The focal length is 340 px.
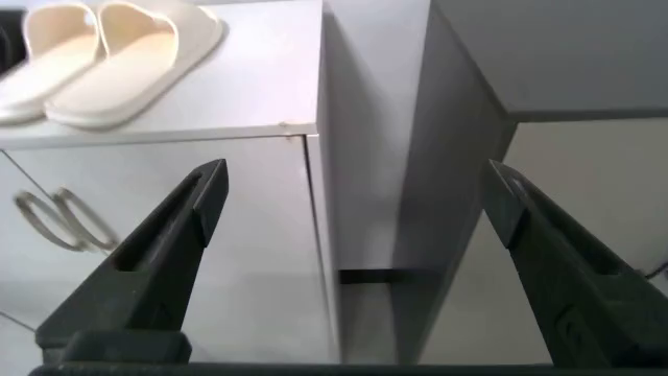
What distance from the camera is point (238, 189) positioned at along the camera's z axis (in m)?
0.314

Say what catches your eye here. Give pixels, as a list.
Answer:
- cream slippers [104,47]
